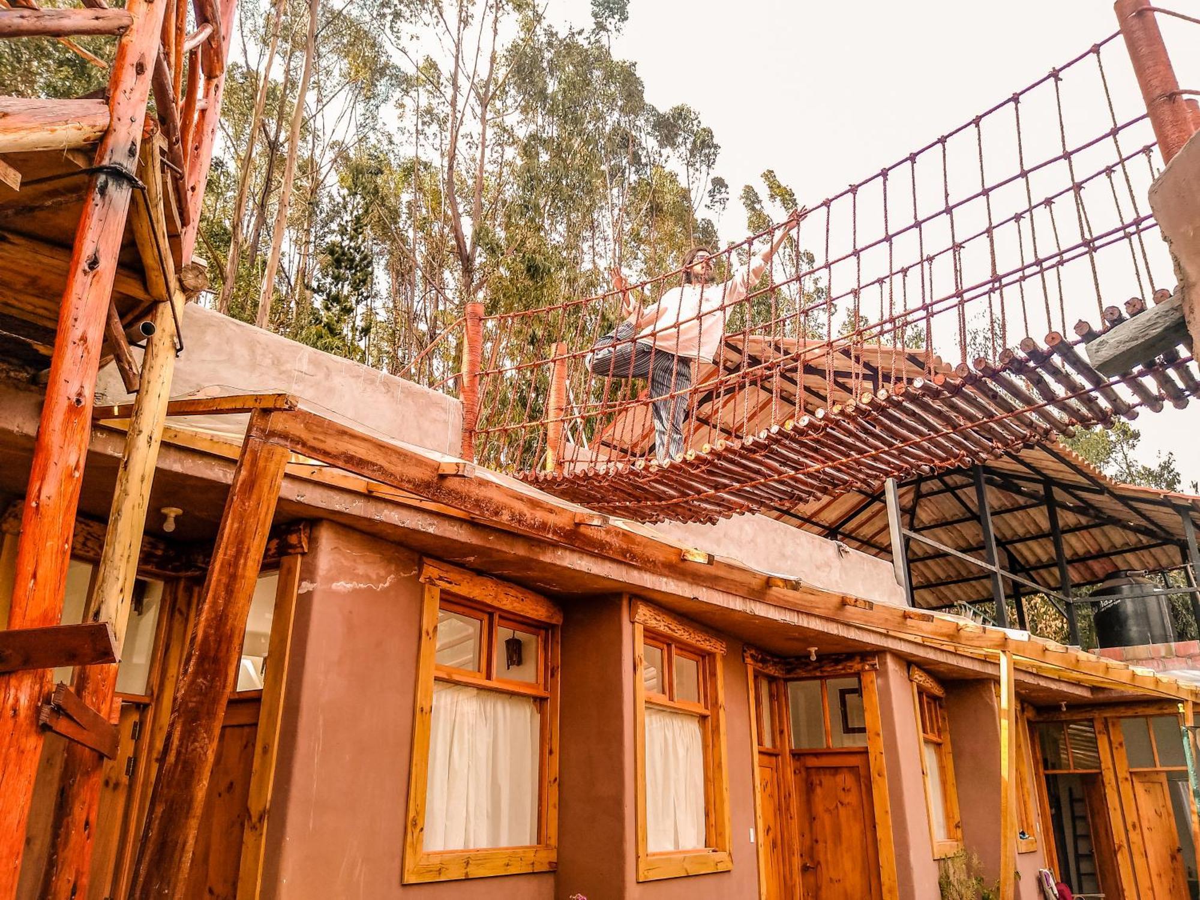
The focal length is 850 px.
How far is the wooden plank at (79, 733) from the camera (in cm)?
270.3
